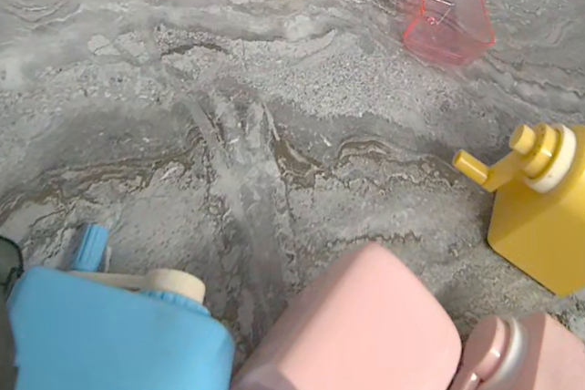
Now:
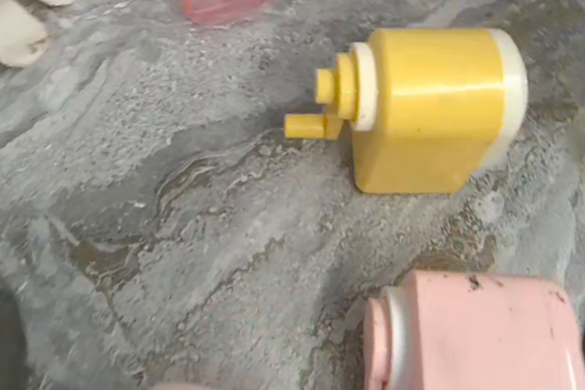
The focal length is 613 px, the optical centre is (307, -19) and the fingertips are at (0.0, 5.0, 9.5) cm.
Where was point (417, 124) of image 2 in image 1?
out of view
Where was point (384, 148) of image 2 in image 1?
[543, 215]
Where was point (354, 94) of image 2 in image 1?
[550, 157]
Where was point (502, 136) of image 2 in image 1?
out of view
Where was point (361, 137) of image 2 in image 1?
[524, 197]
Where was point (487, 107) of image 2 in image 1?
out of view
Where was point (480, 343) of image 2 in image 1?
out of view
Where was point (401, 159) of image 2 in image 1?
[543, 235]
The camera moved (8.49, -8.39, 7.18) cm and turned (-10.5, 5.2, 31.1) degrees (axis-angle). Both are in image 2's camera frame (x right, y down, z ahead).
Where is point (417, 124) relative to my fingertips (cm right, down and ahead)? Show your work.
Same point in image 1: out of view, so can't triangulate
Depth ~ 24.7 cm
Right of the camera ~ 4.4 cm
Down from the camera ~ 5.4 cm
From the fingertips = (right, down, depth) - fingertips = (4.4, 5.4, 24.7) - (0.0, 5.0, 9.5) = (4.4, 0.4, 15.2) cm
If I closed now, would that point be between the fingertips? no
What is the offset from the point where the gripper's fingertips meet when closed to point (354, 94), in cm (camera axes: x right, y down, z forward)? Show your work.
Same point in image 1: (550, 157)
Lens distortion: small
Corrected for the turn = (550, 157) rotated by (10.5, -5.2, -31.1) degrees = (510, -86)
Disparity in y = -86 - 94 = -180 px
Pixels from centre = -86 - (-19) = -67 px
Depth = (focal length * move down - pixels from centre * move ahead) / disparity = (613 * (-8.39) - (-67) * 7.18) / (-180) = (-5143.07 - (-481.06)) / (-180) = -4662.01 / (-180) = 25.9 cm
Right of the camera ~ 2.0 cm
Down from the camera ~ 4.5 cm
From the fingertips = (right, down, depth) - fingertips = (2.0, 4.5, 25.9) - (0.0, 5.0, 9.5) = (2.0, -0.5, 16.4) cm
If I closed now, would that point be between the fingertips? no
